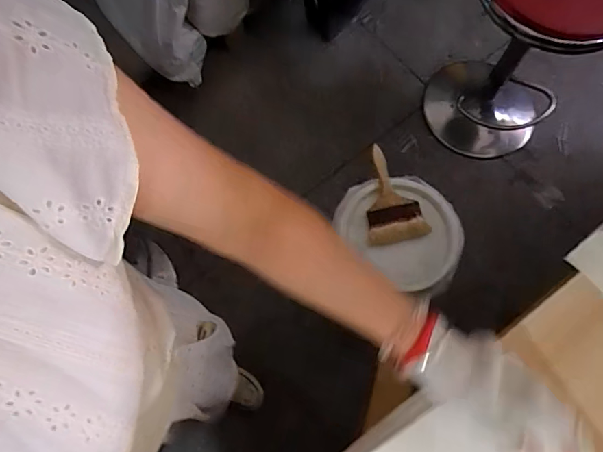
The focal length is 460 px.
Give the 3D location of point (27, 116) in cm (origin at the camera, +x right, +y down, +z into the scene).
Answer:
(-11.6, -4.6, 19.3)

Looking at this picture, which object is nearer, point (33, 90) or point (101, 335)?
point (33, 90)

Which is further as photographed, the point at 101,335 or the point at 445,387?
the point at 445,387

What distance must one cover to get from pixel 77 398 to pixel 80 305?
0.053m

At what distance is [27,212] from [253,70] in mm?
1482

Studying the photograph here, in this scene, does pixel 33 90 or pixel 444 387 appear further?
pixel 444 387

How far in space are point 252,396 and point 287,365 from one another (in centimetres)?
19.2

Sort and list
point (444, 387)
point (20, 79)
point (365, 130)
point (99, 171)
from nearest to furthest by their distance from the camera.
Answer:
point (20, 79)
point (99, 171)
point (444, 387)
point (365, 130)

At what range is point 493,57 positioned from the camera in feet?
5.622

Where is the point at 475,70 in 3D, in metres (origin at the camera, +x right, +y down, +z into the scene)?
(0.608, -0.544, 1.596)

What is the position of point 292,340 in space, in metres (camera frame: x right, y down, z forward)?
(-0.027, 0.360, 1.429)

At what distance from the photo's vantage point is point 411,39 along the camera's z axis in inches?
62.60

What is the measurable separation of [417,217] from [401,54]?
86.8 cm

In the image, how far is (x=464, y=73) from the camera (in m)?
1.603

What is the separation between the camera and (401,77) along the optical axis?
1.615 m

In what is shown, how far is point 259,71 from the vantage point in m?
1.601

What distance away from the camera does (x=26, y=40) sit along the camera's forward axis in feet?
0.641

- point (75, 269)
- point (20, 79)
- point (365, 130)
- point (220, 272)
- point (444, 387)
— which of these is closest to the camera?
point (20, 79)

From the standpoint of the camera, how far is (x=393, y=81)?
1.617 metres

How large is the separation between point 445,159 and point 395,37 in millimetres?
467

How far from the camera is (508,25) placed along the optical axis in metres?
1.066

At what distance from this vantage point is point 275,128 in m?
1.598

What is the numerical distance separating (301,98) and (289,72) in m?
0.106
